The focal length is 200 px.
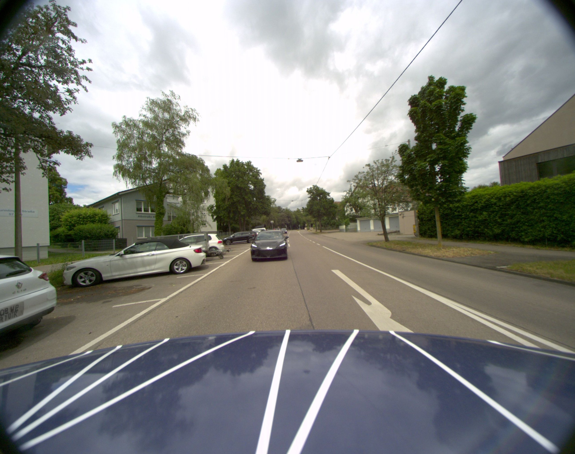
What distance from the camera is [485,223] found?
11.3 m

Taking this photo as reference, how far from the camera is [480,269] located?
21.9 ft

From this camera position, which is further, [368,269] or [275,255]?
[275,255]

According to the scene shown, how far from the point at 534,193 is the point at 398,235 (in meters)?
15.2

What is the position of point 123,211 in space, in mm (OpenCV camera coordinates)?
(-20420, -2231, 24996)

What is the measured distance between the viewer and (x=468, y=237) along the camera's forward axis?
41.5 feet

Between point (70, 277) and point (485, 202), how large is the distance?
18.7 metres

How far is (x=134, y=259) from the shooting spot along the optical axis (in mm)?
7118

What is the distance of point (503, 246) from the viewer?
10350 mm

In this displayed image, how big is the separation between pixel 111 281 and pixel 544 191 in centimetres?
1748

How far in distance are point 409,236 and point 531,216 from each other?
40.8 ft

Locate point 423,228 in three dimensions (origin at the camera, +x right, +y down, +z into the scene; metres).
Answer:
(10.91, -0.02, 16.29)

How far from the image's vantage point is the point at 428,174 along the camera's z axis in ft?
35.6

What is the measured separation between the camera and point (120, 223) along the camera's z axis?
2566 cm

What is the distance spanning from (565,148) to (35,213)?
39.4 meters

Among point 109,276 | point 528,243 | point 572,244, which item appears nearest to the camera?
point 109,276

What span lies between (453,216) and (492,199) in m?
2.59

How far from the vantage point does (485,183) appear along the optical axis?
129 feet

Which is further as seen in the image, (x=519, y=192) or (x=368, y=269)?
(x=519, y=192)

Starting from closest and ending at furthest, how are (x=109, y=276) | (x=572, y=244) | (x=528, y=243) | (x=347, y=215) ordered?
(x=109, y=276) → (x=572, y=244) → (x=528, y=243) → (x=347, y=215)

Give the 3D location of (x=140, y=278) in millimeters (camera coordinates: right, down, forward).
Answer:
(-5221, 1756, 7127)

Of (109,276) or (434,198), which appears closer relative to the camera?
(109,276)

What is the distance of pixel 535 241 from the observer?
931 cm
